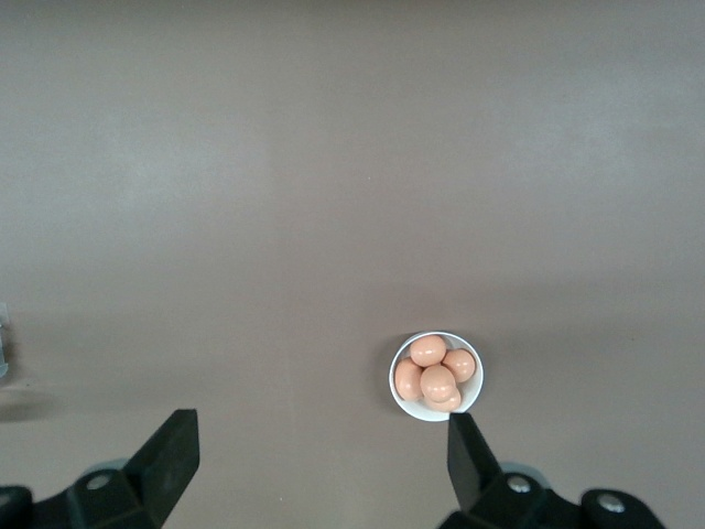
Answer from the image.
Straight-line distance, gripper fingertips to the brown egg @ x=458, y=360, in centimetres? The brown egg @ x=458, y=360 is 39.6 centimetres away.
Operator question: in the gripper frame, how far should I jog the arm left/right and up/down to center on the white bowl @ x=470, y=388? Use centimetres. The alignment correction needed for the white bowl @ x=470, y=388 in the gripper frame is 16.4 centimetres right and 14.2 centimetres down.
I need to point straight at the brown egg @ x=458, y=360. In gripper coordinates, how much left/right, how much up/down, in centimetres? In the gripper's own frame, pointing the fingers straight at the brown egg @ x=458, y=360 calls for a shift of 14.3 centimetres right and 10.0 centimetres down.
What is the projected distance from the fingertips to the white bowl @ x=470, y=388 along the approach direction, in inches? Roughly 14.5 inches ahead of the tips.
